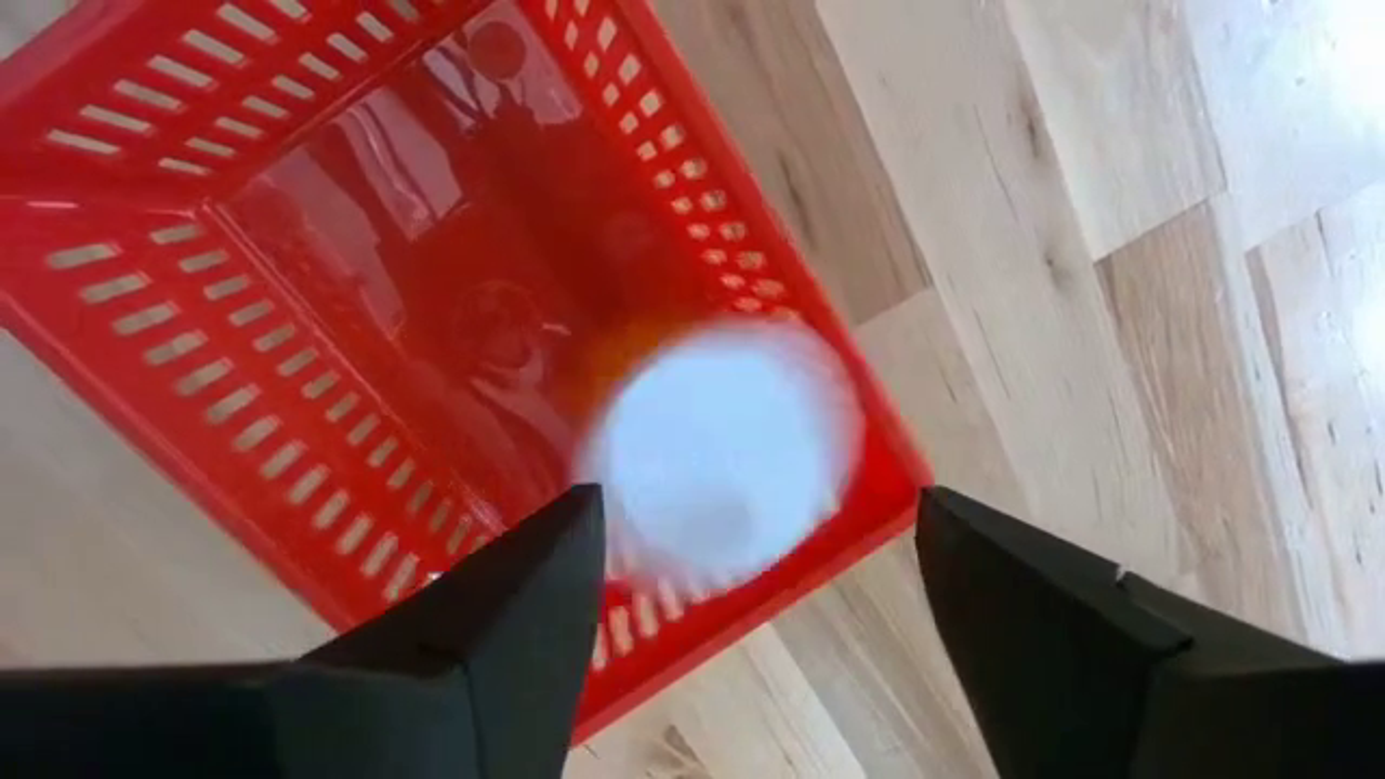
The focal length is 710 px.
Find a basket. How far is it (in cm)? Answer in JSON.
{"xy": [358, 204], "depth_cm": 16.3}
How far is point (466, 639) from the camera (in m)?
0.061
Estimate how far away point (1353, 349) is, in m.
0.221
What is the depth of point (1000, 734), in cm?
8.3
